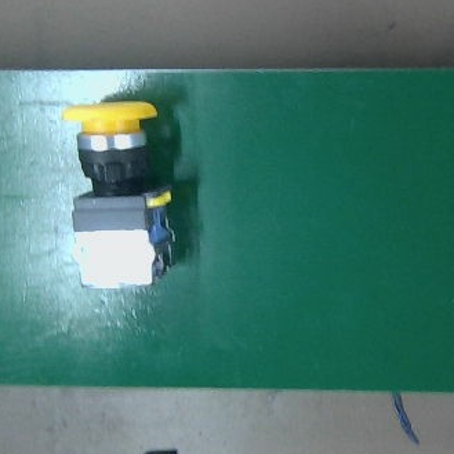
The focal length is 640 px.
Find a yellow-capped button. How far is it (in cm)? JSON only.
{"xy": [108, 116], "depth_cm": 27.6}
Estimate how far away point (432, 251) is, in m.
0.299
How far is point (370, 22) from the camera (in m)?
0.354
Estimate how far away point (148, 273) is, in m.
0.277
